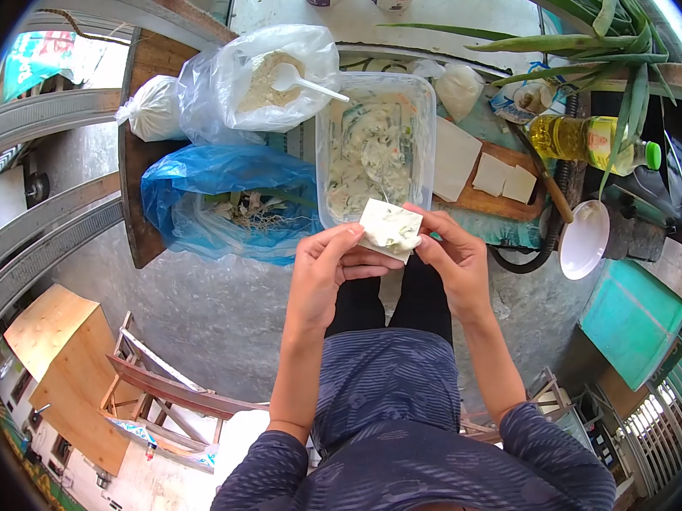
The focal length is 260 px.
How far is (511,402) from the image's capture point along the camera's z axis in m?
0.271

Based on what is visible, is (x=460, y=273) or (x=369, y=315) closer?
(x=460, y=273)

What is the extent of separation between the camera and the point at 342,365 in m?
0.445

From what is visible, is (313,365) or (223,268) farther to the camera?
(223,268)

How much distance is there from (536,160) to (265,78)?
0.434 meters

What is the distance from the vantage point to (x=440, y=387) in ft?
1.384

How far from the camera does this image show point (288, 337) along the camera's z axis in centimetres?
23.8

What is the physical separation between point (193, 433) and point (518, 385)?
3.022 meters

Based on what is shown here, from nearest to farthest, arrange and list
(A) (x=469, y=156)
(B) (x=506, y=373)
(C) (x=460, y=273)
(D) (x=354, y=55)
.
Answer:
(C) (x=460, y=273) → (B) (x=506, y=373) → (D) (x=354, y=55) → (A) (x=469, y=156)

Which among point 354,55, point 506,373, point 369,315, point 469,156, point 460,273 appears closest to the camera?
point 460,273

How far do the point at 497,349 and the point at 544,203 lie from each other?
1.039 feet

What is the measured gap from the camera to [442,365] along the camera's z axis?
47.2 centimetres

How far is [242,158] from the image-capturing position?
24.0cm

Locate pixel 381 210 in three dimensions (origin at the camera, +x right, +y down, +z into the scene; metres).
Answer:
(0.035, -0.039, 0.224)

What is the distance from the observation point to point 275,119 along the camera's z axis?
0.219 m

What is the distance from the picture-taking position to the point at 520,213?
0.377 m

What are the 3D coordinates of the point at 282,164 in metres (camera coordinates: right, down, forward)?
(-0.071, -0.110, 0.298)

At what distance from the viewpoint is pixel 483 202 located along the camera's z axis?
0.369 meters

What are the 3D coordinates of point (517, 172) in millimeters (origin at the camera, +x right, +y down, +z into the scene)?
(285, -136, 341)

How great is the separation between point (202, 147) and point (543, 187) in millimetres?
514

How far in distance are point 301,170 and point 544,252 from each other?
48.3 centimetres

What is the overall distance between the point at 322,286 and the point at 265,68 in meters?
0.251

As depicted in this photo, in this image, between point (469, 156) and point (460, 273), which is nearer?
point (460, 273)
